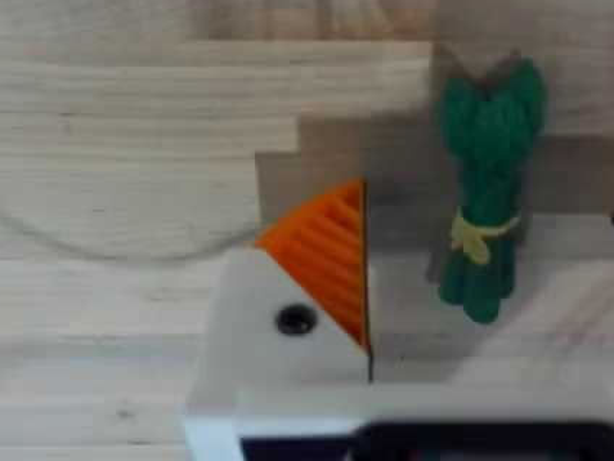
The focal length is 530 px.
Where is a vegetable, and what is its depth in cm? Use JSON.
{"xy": [487, 184], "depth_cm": 18.3}
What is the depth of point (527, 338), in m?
0.236
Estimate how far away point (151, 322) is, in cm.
23.0
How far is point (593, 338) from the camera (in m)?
0.237
